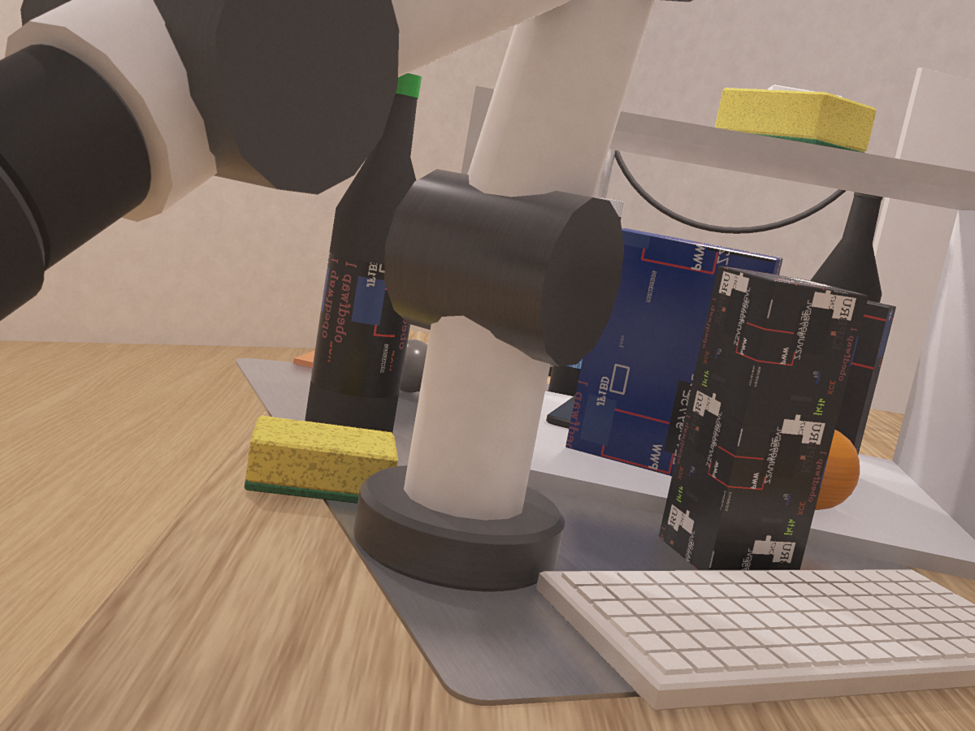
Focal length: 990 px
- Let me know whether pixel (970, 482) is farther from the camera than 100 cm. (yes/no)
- No.
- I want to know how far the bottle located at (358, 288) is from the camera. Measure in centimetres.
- ~79.3 cm.
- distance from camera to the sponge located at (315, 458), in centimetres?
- ~66.8 cm.
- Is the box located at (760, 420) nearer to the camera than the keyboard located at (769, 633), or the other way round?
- The keyboard.
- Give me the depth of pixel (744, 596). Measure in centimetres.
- ~59.2 cm.
